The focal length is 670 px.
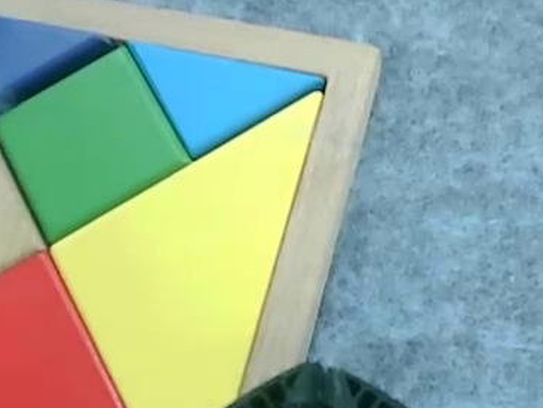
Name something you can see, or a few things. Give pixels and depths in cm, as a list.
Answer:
- tray (339, 168): 14.5 cm

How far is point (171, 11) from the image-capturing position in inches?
6.40

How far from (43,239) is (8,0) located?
2.41 inches

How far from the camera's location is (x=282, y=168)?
0.480ft

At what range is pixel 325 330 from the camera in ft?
0.461

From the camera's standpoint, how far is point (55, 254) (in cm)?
14.9

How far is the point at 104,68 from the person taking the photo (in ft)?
0.528

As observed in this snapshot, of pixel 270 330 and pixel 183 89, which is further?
pixel 183 89

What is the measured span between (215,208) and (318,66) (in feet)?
0.130

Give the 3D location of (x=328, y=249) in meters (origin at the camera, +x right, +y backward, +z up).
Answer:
(0.012, -0.141, -0.010)

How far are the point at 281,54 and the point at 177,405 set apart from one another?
7.9cm

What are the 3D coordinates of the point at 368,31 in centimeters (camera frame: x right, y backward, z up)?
(2.3, -16.0, 4.1)

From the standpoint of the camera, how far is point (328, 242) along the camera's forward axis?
0.461ft

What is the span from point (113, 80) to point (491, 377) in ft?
0.345

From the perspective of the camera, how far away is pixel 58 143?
157 millimetres

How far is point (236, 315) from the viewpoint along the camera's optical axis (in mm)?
138
